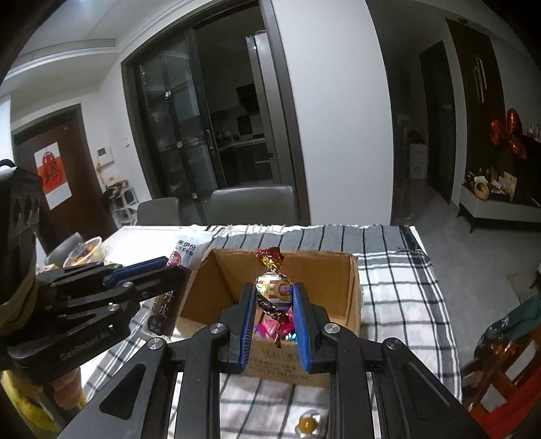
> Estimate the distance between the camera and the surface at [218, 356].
Close to 7 cm.
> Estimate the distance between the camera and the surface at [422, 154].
Close to 247 cm.
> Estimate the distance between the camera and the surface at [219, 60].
Close to 267 cm.
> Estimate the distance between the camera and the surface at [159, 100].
Close to 140 cm.
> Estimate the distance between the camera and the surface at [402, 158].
Close to 275 cm.
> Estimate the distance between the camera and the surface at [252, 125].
Close to 344 cm.
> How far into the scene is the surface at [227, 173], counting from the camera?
Maybe 341 cm.
